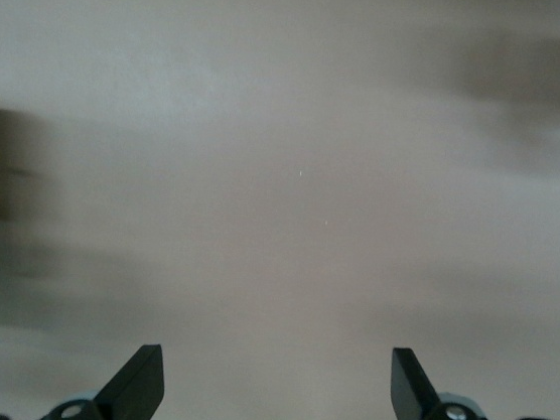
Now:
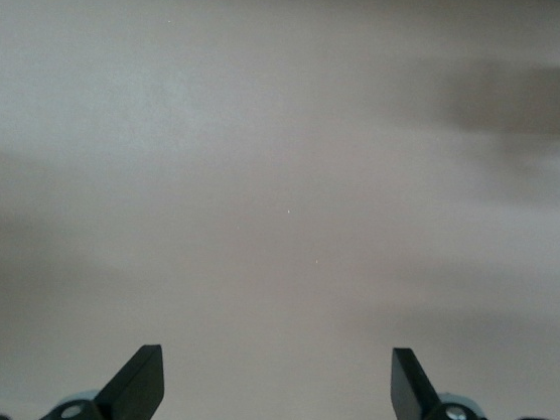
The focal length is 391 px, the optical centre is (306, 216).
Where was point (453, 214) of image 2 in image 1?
[460, 180]
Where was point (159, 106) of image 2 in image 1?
[178, 66]
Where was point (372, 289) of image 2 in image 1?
[378, 251]
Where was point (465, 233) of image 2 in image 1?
[470, 199]
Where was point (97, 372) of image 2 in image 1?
[111, 323]
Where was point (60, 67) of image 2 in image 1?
[83, 26]
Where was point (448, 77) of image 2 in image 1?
[460, 46]
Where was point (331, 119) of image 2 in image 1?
[345, 84]
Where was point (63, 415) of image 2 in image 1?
on the gripper
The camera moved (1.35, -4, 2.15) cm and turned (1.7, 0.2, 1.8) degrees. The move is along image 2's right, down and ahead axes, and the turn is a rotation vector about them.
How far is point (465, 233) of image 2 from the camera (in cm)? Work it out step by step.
Match in image 1: (470, 199)
Lens distortion: small
Without the rotation = (470, 199) rotated by (-1.7, -0.2, -1.8) degrees = (468, 206)
Disparity in y = 206 - 233 = -27 px
Pixels from centre = 206 - 216 = -10 px
Depth = (focal length · move down - pixels from centre · move ahead) / disparity = (391 · (-4) - (-10) · 2.15) / (-27) = (-1564 - (-21.5)) / (-27) = -1542.5 / (-27) = 57.1 cm
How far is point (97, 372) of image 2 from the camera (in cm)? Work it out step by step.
Match in image 1: (111, 323)
Lens distortion: small
Without the rotation = (111, 323) rotated by (-1.7, -0.2, -1.8) degrees = (111, 342)
Disparity in y = 342 - 372 = -30 px
Pixels from centre = 342 - 216 = 126 px
Depth = (focal length · move down - pixels from centre · move ahead) / disparity = (391 · (-4) - 126 · 2.15) / (-30) = (-1564 - 270.9) / (-30) = -1834.9 / (-30) = 61.2 cm
